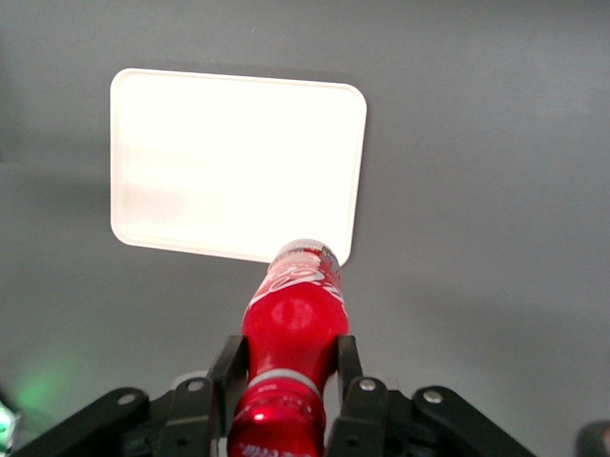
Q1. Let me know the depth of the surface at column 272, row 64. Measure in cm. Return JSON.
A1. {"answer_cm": 52.3}

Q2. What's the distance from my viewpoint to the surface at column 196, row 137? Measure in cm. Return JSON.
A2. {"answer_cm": 54.9}

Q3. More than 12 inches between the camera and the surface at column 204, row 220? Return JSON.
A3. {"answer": true}

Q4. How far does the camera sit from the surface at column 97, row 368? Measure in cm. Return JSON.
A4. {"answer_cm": 63.7}

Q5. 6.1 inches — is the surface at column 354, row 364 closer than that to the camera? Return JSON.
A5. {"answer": true}

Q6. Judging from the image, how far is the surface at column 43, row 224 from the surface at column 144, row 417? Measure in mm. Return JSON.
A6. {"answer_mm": 635}

